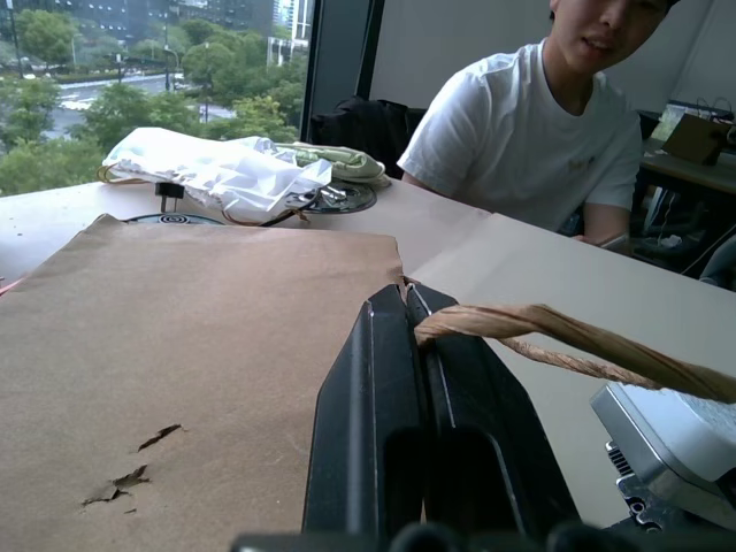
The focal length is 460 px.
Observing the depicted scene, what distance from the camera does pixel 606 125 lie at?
85.3 centimetres

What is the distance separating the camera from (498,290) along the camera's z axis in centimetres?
47.5

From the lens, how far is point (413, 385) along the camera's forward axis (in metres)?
0.06

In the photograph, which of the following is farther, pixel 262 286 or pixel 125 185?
pixel 125 185

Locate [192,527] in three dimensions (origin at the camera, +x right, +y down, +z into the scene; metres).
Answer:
(-0.038, 0.053, 0.096)

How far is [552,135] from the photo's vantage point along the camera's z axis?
843mm

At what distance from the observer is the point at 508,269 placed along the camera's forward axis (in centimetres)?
52.3

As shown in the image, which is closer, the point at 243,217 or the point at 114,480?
the point at 114,480

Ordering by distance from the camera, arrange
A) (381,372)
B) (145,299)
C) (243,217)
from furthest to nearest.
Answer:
(243,217) > (145,299) > (381,372)

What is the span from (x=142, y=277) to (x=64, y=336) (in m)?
0.04

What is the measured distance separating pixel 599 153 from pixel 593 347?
3.089 ft

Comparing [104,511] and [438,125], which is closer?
[104,511]

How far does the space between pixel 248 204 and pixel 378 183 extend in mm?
304

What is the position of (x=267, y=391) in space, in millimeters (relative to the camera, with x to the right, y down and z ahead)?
(-28, 32, 128)

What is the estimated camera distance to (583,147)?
2.813 ft

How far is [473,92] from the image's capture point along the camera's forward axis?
822 millimetres

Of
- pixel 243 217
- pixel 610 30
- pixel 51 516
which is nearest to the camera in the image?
pixel 51 516

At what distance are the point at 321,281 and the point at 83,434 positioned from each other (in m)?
0.09

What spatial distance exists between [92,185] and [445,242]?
44.4 cm

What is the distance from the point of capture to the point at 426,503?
0.06 metres

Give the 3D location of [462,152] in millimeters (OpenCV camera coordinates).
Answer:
(178, -236, 845)

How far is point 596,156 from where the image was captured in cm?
87.2
